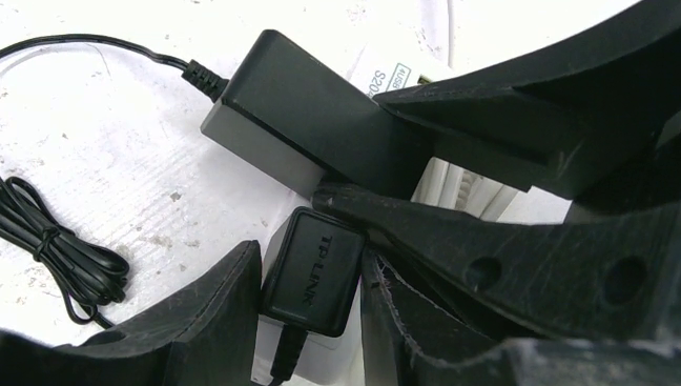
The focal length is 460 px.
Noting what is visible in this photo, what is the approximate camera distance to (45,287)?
6.92 inches

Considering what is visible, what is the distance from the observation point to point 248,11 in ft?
0.75

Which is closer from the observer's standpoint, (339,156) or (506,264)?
(506,264)

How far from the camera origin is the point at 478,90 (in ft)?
0.43

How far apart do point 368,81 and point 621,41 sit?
0.12m

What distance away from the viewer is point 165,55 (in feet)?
0.68

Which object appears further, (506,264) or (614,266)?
(506,264)

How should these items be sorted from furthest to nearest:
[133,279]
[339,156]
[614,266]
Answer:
[133,279] > [339,156] > [614,266]

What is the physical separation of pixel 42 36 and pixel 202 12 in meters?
0.07

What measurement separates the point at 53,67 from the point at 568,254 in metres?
0.21

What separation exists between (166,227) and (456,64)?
0.615ft

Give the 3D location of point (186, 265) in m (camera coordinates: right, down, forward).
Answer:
(-0.068, 0.032, 0.197)

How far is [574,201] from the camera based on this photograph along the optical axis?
0.501 ft

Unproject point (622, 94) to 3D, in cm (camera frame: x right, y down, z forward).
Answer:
(6.5, -2.3, 10.6)

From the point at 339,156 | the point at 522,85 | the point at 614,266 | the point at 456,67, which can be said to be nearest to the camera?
the point at 614,266

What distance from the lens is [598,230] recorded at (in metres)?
0.07

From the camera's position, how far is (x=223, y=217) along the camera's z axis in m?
0.21

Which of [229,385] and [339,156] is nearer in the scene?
[229,385]

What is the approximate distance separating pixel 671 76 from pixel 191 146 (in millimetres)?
176

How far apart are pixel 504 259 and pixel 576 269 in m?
0.02

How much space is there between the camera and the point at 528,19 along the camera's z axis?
30.1 cm

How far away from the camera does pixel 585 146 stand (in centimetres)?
12.7

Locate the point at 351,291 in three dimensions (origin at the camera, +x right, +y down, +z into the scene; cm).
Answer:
(0.3, 3.0, 13.7)
